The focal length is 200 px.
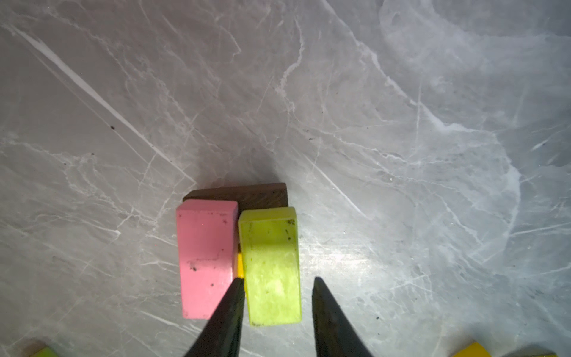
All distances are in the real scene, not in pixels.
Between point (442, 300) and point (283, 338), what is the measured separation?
13.7 centimetres

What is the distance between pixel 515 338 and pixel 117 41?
1.232ft

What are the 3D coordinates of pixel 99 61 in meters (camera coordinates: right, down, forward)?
(-0.112, -0.066, 0.125)

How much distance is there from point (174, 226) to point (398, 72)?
0.184m

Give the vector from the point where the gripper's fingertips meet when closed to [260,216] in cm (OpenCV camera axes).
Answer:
(-0.9, -3.1, 1.1)

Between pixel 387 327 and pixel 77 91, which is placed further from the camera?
pixel 387 327

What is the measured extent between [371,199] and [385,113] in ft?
0.187

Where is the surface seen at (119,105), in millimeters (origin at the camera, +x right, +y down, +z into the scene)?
(-103, -42, 131)

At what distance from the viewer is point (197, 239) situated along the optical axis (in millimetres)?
103

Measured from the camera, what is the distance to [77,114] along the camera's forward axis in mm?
131

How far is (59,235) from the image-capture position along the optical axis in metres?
0.149

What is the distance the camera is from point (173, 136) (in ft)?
0.444

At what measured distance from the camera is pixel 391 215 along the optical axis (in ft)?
0.492

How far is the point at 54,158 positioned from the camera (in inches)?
5.39

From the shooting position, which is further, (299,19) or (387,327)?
(387,327)

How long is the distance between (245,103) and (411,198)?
13.5cm

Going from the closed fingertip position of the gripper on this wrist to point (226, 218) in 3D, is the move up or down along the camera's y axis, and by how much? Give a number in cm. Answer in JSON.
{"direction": "up", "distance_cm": 3.0}

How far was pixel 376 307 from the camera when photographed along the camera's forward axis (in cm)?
16.7

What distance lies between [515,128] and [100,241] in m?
0.307

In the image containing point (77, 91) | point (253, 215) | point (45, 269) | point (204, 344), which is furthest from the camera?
point (45, 269)

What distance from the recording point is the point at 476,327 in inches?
6.81

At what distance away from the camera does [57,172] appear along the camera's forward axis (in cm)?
13.9

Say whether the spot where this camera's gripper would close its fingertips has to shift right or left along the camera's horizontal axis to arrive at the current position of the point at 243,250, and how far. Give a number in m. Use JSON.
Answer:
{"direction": "left", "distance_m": 0.017}

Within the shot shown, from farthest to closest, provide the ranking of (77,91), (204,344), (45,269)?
(45,269), (77,91), (204,344)

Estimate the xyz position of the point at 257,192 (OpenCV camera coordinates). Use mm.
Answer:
(-12, 9, 114)

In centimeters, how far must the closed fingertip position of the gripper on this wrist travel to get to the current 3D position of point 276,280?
1.3

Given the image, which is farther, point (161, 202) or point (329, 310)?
point (161, 202)
